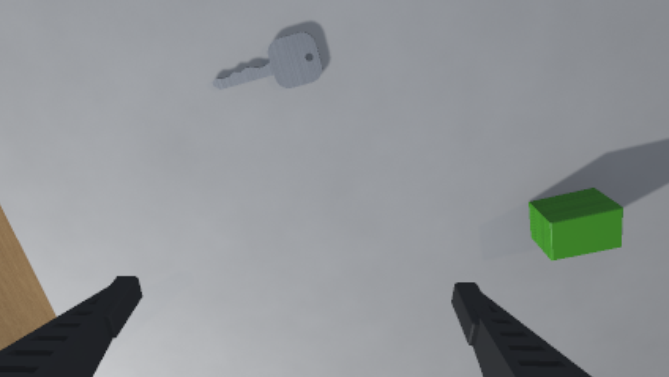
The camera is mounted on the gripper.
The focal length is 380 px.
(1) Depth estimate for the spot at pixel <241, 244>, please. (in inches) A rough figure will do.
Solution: ~10 inches
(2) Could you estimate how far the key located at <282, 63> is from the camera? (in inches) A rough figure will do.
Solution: ~8 inches
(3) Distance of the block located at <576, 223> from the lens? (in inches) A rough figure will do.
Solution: ~8 inches
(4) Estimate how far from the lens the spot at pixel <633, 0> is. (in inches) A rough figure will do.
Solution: ~7 inches
